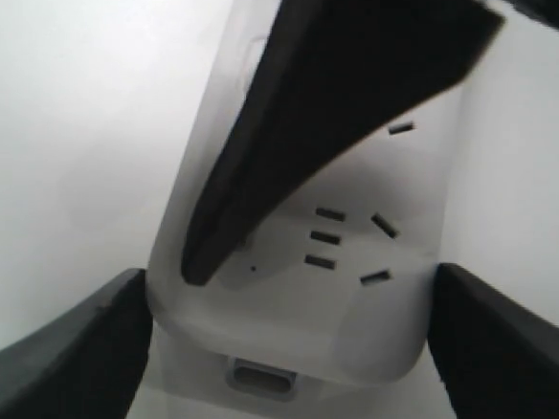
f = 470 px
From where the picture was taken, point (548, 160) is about 16 centimeters away.
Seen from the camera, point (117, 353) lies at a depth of 10 centimeters.
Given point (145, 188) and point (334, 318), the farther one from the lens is point (145, 188).
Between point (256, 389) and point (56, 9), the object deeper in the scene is point (56, 9).
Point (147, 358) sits 8 centimeters from the camera.
